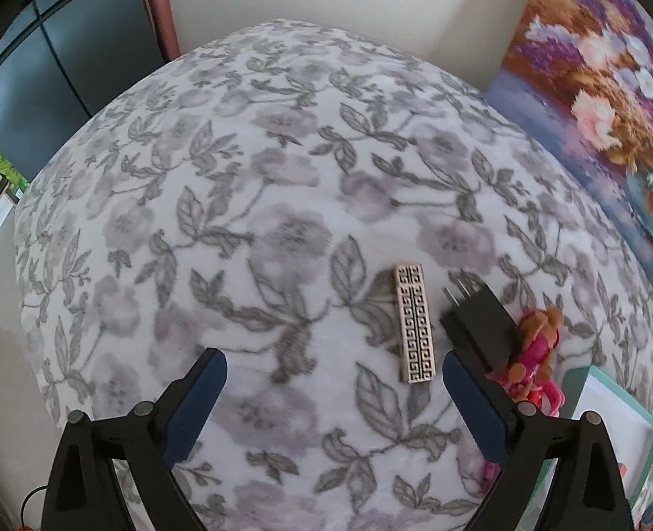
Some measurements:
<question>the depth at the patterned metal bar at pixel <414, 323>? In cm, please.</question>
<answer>17.1</answer>
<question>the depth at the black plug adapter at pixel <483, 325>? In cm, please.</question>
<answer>15.7</answer>
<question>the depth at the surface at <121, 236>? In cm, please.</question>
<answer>21.2</answer>
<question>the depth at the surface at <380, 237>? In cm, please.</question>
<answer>21.0</answer>
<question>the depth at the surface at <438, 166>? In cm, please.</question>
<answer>24.3</answer>
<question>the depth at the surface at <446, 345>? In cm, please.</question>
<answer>17.8</answer>
